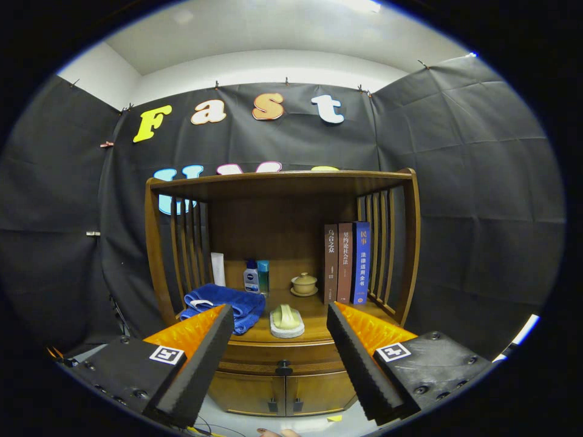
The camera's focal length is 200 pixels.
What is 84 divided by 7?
12
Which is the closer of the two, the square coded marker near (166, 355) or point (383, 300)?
The square coded marker near (166, 355)
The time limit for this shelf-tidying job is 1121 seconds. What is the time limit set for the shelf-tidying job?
1121 seconds
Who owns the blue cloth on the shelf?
The photo can't tell who owns the blue cloth.
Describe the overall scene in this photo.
A wooden cabinet with an open shelf stands in front of black cloth hung on the walls, with large colourful letters attached above it. The shelf holds books, a blue cloth, a few bottles or tubes and a small lidded cup. Two dark gripper fingers with orange parts reach in from the bottom of the view.
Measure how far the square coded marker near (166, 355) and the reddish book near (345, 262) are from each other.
0.52 meters
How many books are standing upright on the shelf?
Three
